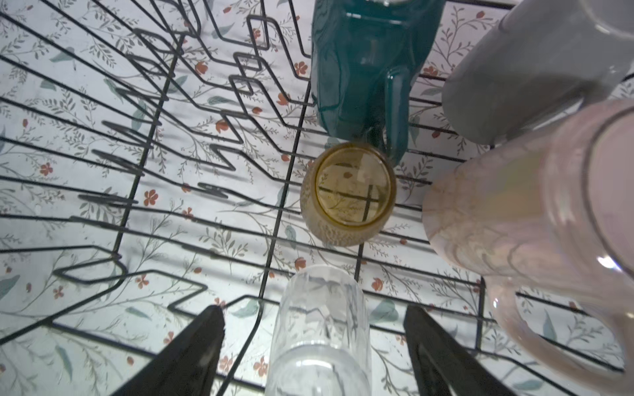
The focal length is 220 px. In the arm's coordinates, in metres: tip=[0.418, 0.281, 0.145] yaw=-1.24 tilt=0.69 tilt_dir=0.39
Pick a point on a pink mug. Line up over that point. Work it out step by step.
Pink mug: at (529, 215)
Where the gripper would land: (322, 279)
Gap right in the picture ≈ 0.096 m
Gap up in the picture ≈ 0.043 m
Picture right, in the arm's axes = (cos(yaw), sin(yaw)) = (cos(-1.24), sin(-1.24)) = (0.325, -0.946)
Picture up, in the arm's axes = (-sin(yaw), cos(yaw)) = (0.946, 0.325)
Move = gap right × picture right + gap up × picture up = 0.096 × (0.325, -0.946) + 0.043 × (0.946, 0.325) = (0.072, -0.077) m
New position = tip + move = (0.418, 0.281) + (0.072, -0.077) = (0.490, 0.204) m
Length of the move = √(0.072² + (-0.077)²) = 0.105 m
Lined up before moving (within 0.02 m)? 0.105 ≥ 0.02, so no
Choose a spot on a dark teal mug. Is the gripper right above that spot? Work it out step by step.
Dark teal mug: at (373, 39)
Where the gripper would land: (322, 279)
Gap right in the picture ≈ 0.030 m
Gap up in the picture ≈ 0.129 m
Picture right, in the arm's axes = (cos(yaw), sin(yaw)) = (cos(-1.24), sin(-1.24)) = (0.325, -0.946)
Picture up, in the arm's axes = (-sin(yaw), cos(yaw)) = (0.946, 0.325)
Move = gap right × picture right + gap up × picture up = 0.030 × (0.325, -0.946) + 0.129 × (0.946, 0.325) = (0.132, 0.014) m
New position = tip + move = (0.418, 0.281) + (0.132, 0.014) = (0.550, 0.295) m
Length of the move = √(0.132² + 0.014²) = 0.133 m
Lined up (within 0.02 m)? 0.133 ≥ 0.02, so no
